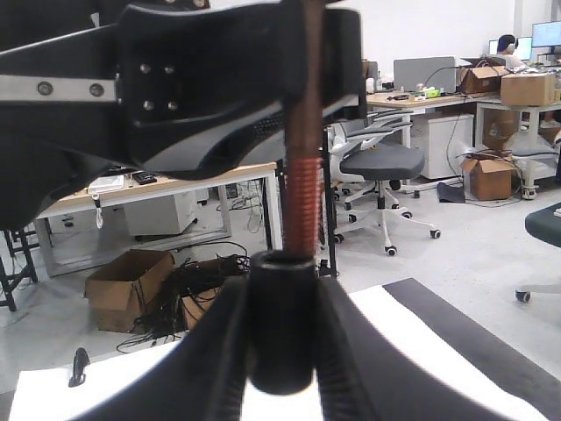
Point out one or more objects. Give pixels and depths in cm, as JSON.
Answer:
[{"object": "black cylindrical sleeve", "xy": [280, 343], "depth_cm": 10.4}]

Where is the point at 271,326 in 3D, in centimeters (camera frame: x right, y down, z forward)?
(-0.3, 3.3, 10.5)

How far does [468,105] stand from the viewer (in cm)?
331.0

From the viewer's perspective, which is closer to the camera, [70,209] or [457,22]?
[70,209]

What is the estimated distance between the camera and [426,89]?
3.337 metres

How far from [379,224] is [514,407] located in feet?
7.152

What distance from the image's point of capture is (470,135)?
3346 mm

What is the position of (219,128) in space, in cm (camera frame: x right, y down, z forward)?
(-1.7, -1.7, 11.9)

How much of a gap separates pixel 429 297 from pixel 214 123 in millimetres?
718

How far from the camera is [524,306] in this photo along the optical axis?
1833 mm

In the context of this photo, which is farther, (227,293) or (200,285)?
(200,285)

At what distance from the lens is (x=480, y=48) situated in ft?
15.155

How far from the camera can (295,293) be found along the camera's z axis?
0.343 feet

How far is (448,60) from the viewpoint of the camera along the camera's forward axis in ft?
10.878

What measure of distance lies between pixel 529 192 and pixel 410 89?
1.231 metres

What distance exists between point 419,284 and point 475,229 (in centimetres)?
202.7

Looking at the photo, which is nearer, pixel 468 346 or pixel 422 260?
pixel 468 346

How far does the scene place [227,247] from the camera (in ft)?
8.754
